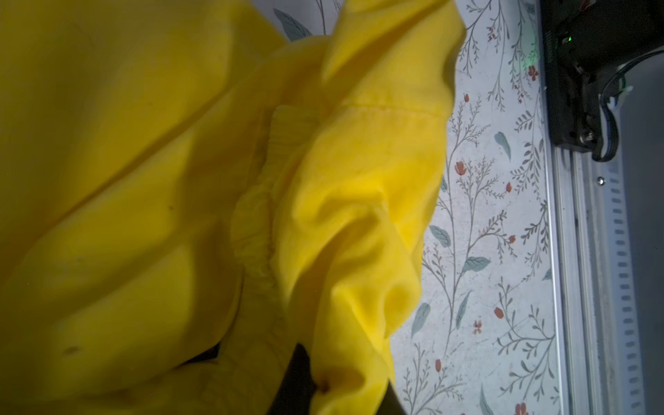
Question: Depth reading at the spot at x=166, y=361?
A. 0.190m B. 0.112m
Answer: B. 0.112m

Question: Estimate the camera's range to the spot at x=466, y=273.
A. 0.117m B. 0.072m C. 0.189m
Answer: C. 0.189m

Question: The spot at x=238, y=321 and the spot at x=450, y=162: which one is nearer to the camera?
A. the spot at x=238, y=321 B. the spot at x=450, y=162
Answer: A. the spot at x=238, y=321

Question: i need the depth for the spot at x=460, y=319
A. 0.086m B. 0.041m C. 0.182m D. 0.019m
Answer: C. 0.182m

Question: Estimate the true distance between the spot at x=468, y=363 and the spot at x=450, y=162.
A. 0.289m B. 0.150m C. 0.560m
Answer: B. 0.150m

